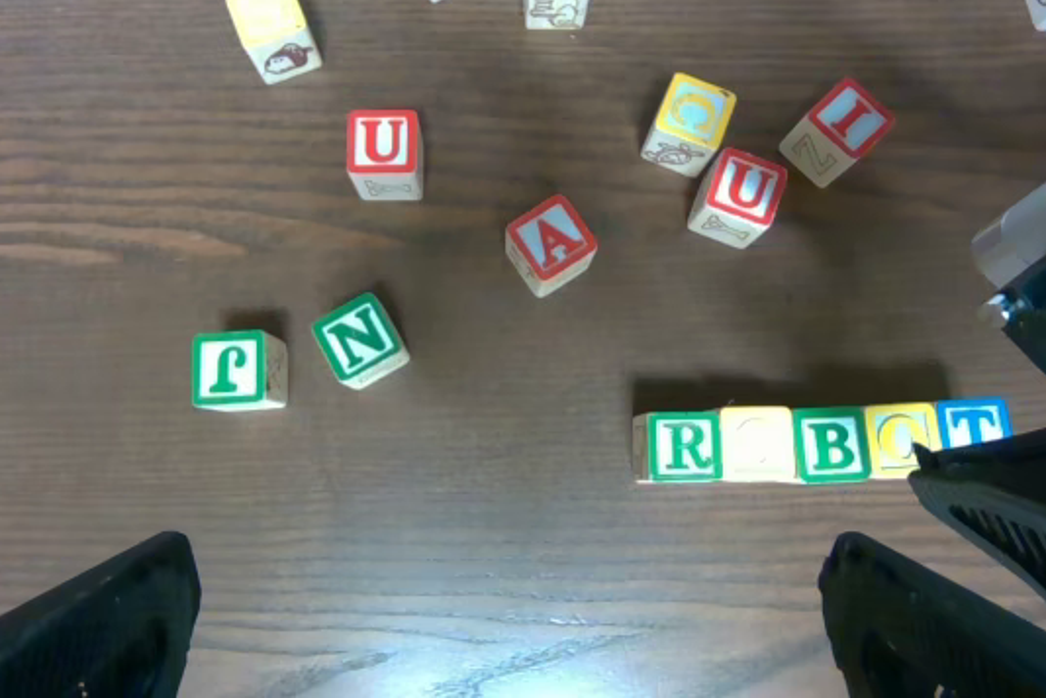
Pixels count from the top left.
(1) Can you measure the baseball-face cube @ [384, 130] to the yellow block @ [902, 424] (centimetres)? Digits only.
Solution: 25
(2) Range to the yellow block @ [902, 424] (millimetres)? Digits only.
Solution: 260
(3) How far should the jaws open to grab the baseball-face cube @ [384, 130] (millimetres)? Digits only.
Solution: 32
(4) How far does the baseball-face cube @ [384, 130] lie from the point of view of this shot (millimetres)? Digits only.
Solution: 278
